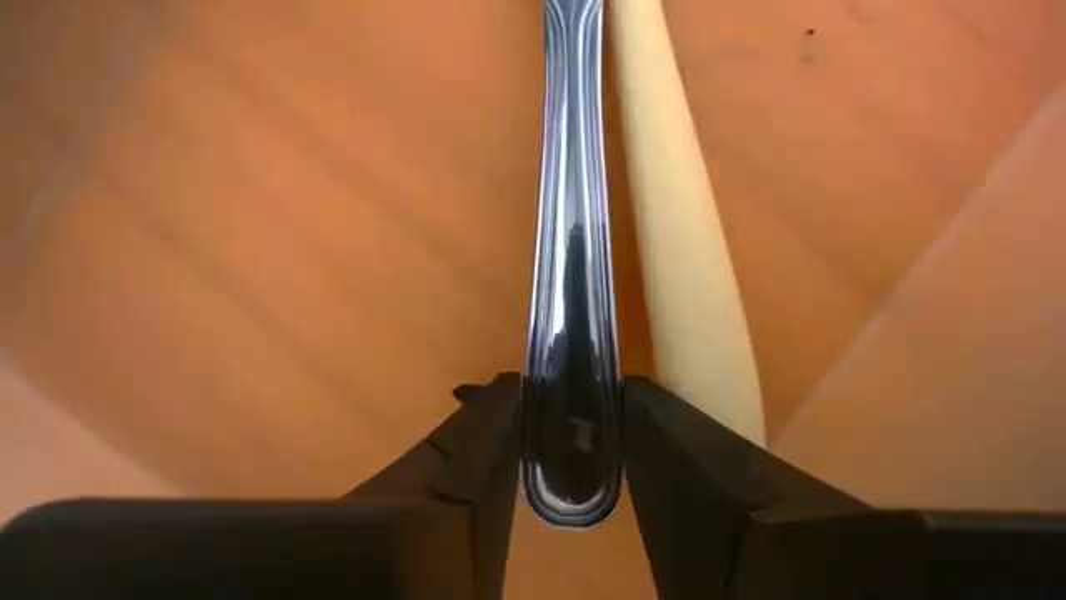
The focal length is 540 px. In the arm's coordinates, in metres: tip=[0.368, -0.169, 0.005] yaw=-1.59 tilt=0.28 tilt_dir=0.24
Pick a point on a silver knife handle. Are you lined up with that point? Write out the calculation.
Silver knife handle: pixel (567, 250)
Spot straight below the gripper: (579, 394)
Error right in the picture ≈ -0.003 m
Error up in the picture ≈ 0.028 m
Picture right, in the arm's axes = (cos(yaw), sin(yaw)) = (cos(-1.59), sin(-1.59)) = (-0.019, -1.000)
Picture up, in the arm's axes = (-sin(yaw), cos(yaw)) = (1.000, -0.019)
Move = error right × picture right + error up × picture up = -0.003 × (-0.019, -1.000) + 0.028 × (1.000, -0.019) = (0.028, 0.002) m
Goal = tip + move = (0.368, -0.169) + (0.028, 0.002) = (0.396, -0.167) m
Distance to move = √(0.028² + 0.002²) = 0.028 m
Lined up (within 0.02 m)? 0.028 ≥ 0.02, so no
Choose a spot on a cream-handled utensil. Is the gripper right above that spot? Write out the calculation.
Cream-handled utensil: pixel (683, 250)
Spot straight below the gripper: (579, 394)
Error right in the picture ≈ 0.018 m
Error up in the picture ≈ 0.028 m
Picture right, in the arm's axes = (cos(yaw), sin(yaw)) = (cos(-1.59), sin(-1.59)) = (-0.019, -1.000)
Picture up, in the arm's axes = (-sin(yaw), cos(yaw)) = (1.000, -0.019)
Move = error right × picture right + error up × picture up = 0.018 × (-0.019, -1.000) + 0.028 × (1.000, -0.019) = (0.028, -0.019) m
Goal = tip + move = (0.368, -0.169) + (0.028, -0.019) = (0.396, -0.188) m
Distance to move = √(0.028² + (-0.019)²) = 0.034 m
Lined up (within 0.02 m)? 0.034 ≥ 0.02, so no
